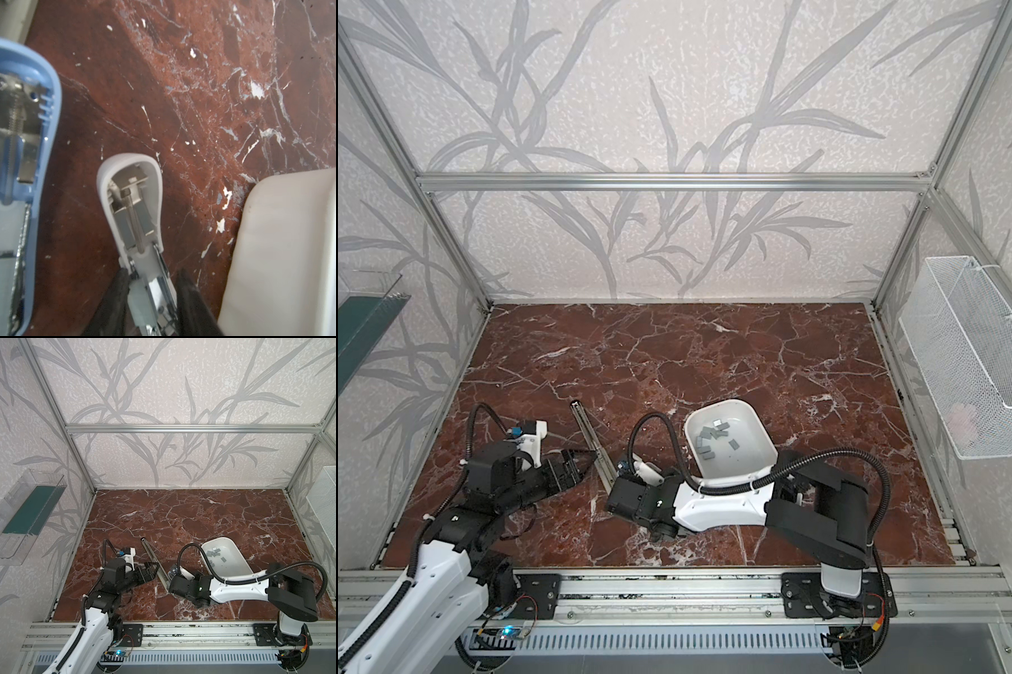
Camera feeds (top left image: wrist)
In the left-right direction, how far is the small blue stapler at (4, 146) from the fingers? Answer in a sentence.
The arm's lateral step to align the jaws with the small blue stapler at (4, 146) is 5.2 cm to the left.
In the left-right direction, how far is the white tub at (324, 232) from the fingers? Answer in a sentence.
The arm's lateral step to align the jaws with the white tub at (324, 232) is 9.1 cm to the right.
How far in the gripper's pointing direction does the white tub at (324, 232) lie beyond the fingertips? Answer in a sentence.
To be level with the white tub at (324, 232), the gripper must still advance 1.1 cm.
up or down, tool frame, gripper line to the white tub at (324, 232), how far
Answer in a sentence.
In the wrist view, the vertical jog that puts the tool tip in line with the white tub at (324, 232) is 1.6 cm up.
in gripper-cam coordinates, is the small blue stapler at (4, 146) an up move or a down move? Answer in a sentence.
In the gripper's camera frame, the direction toward the small blue stapler at (4, 146) is up.
